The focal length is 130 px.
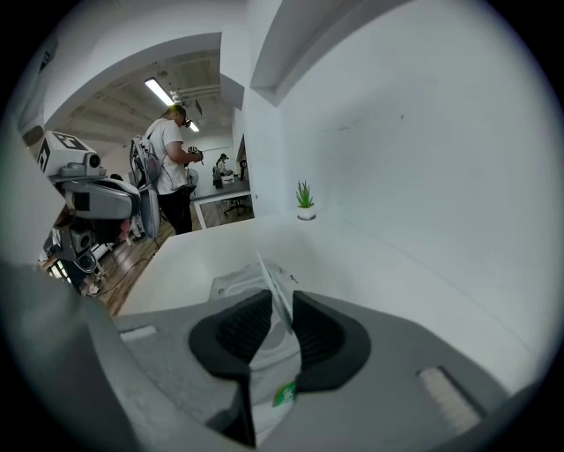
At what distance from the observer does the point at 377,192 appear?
28.2 centimetres

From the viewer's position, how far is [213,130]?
14.630 feet

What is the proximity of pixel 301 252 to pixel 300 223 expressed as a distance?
156mm

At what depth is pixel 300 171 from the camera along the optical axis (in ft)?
2.078

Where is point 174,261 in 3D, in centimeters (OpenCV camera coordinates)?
(-28.4, 9.4, 28.3)

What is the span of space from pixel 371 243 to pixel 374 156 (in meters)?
0.212

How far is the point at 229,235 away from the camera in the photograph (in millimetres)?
397

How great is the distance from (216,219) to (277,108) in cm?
258.6

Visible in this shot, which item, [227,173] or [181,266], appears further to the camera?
[227,173]

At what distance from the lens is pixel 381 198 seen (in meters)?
0.276

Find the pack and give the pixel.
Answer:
(231, 285)

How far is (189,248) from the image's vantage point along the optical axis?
0.338m

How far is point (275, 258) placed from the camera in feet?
0.933

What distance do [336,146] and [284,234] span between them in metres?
0.321

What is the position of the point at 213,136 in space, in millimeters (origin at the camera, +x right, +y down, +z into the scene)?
(-2923, -3758, 4595)

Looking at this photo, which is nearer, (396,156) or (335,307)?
(335,307)

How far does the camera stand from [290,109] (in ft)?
1.834

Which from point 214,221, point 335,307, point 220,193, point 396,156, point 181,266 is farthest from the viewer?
point 214,221
